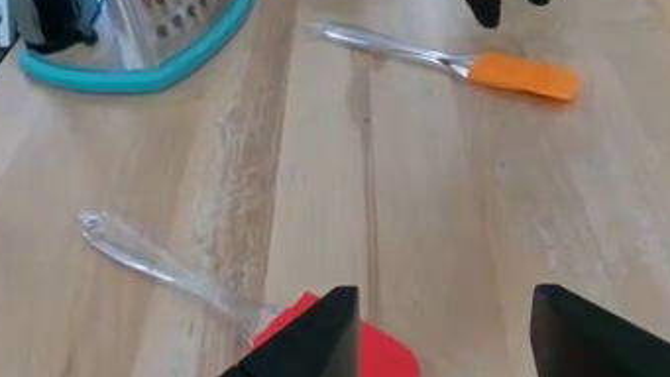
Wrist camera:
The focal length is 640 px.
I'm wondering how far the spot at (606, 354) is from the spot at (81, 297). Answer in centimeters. 23.8
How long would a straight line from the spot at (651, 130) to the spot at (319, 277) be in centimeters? 18.8
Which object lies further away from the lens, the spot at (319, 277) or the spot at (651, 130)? spot at (651, 130)
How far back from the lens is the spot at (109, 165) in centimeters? 32.9
